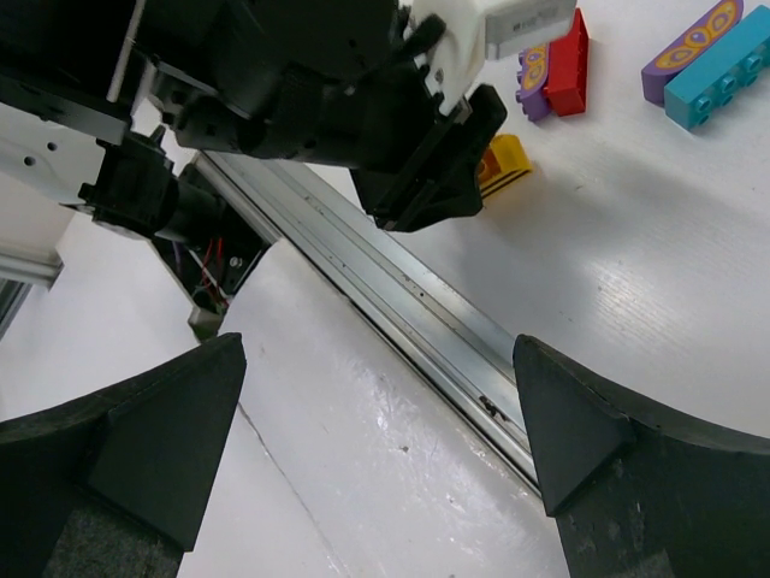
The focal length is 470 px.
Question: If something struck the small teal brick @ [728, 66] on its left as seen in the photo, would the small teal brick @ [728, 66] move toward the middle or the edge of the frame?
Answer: the edge

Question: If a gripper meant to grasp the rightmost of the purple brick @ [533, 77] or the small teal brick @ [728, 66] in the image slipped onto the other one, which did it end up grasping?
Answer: the purple brick

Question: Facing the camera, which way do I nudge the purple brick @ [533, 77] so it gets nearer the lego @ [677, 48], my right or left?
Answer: left

